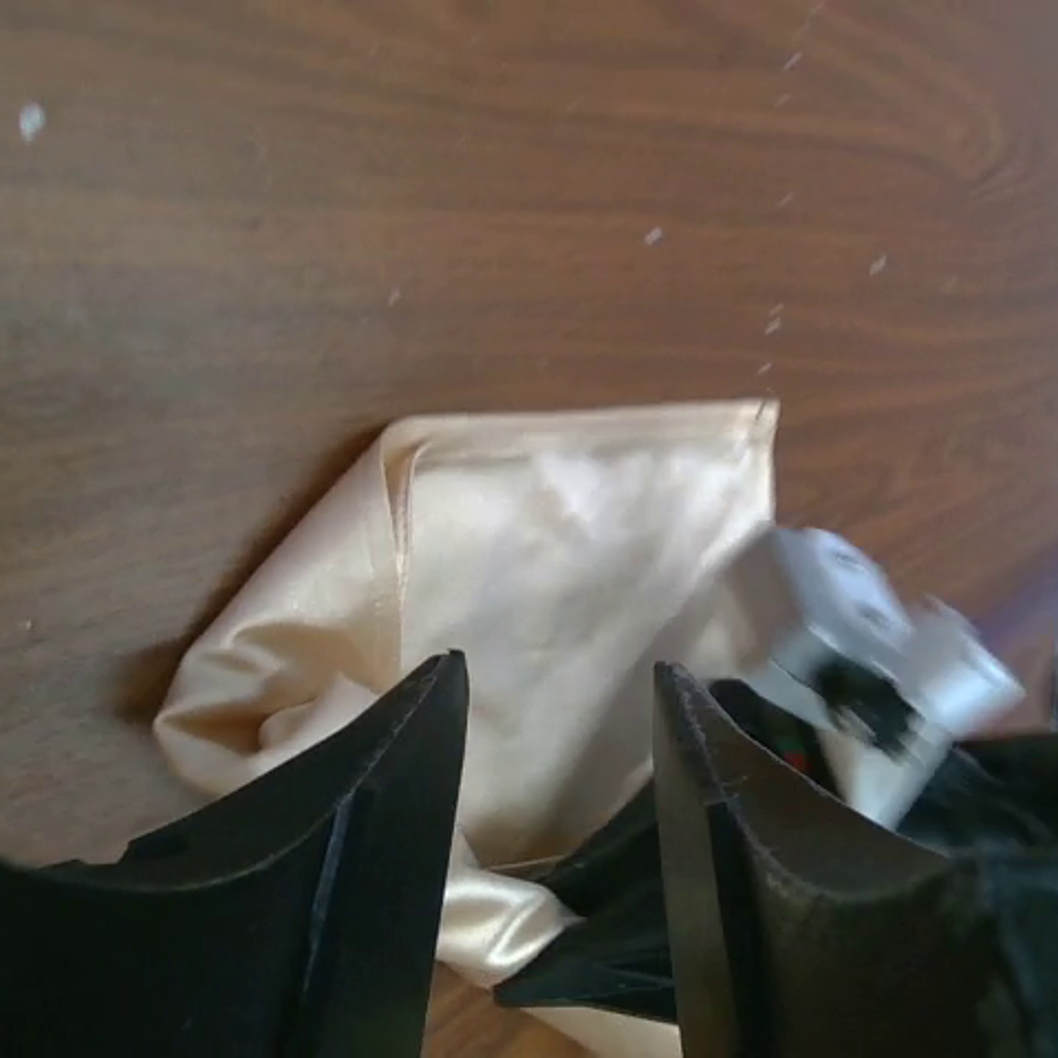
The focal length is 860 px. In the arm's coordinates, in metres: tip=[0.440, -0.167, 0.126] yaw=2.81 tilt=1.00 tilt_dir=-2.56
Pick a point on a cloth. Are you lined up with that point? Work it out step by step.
Cloth: pixel (538, 545)
Spot straight below the gripper: (290, 596)
Offset right in the picture ≈ 0.087 m
Offset up in the picture ≈ 0.007 m
Picture right, in the arm's axes = (cos(yaw), sin(yaw)) = (cos(2.81), sin(2.81)) = (-0.946, 0.326)
Picture up, in the arm's axes = (-sin(yaw), cos(yaw)) = (-0.326, -0.946)
Move = offset right × picture right + offset up × picture up = 0.087 × (-0.946, 0.326) + 0.007 × (-0.326, -0.946) = (-0.085, 0.022) m
Goal = tip + move = (0.440, -0.167) + (-0.085, 0.022) = (0.355, -0.145) m
Length of the move = √((-0.085)² + 0.022²) = 0.088 m
Lined up (within 0.02 m)? 0.088 ≥ 0.02, so no
